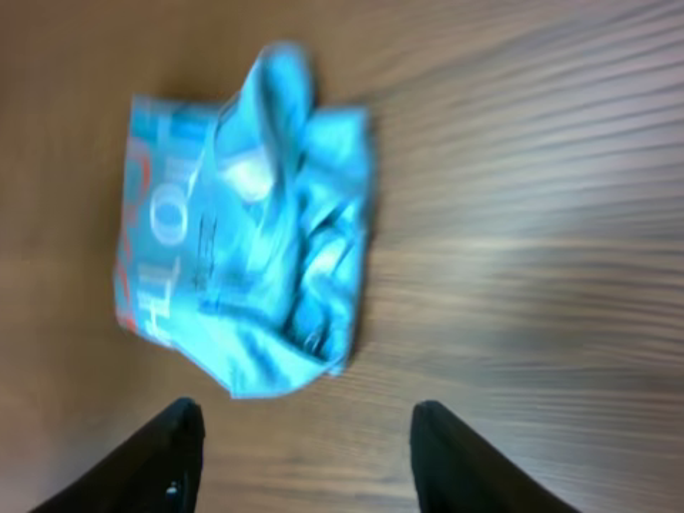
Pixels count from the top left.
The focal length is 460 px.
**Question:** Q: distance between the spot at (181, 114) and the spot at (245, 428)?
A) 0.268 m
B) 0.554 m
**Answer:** A

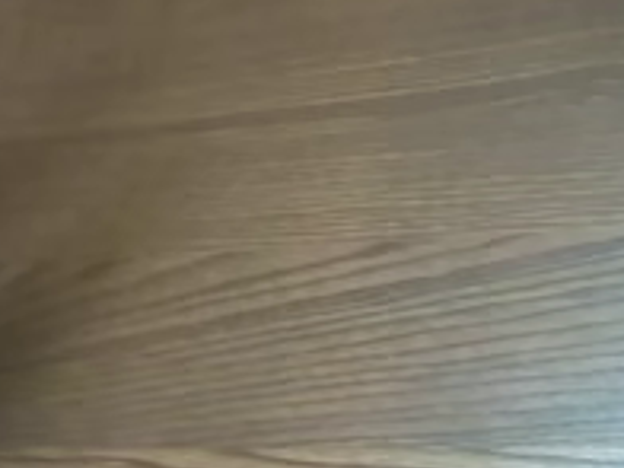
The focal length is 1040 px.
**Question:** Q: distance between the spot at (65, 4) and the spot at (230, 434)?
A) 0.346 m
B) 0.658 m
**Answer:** A

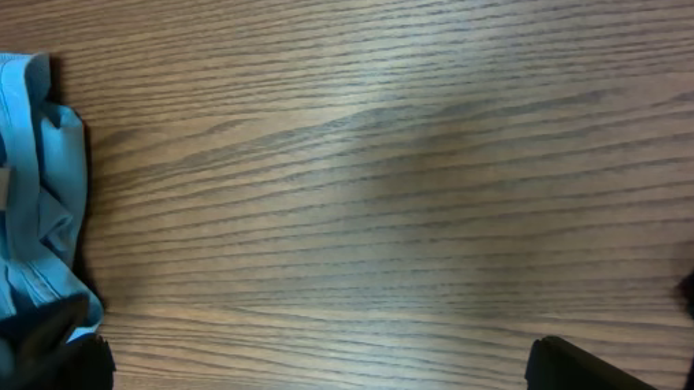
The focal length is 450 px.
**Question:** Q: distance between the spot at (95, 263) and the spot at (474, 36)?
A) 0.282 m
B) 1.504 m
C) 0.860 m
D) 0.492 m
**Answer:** A

